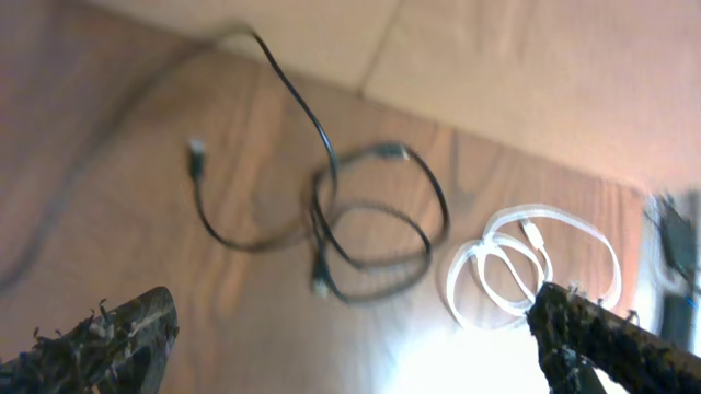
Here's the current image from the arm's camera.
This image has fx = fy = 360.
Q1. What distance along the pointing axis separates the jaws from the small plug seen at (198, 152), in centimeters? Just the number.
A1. 29.1

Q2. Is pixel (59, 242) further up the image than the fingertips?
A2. yes

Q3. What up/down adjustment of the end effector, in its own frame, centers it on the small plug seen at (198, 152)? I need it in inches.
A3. down by 1.8

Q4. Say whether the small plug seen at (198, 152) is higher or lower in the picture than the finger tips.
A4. higher

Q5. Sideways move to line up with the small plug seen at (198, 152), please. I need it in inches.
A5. left by 6.3

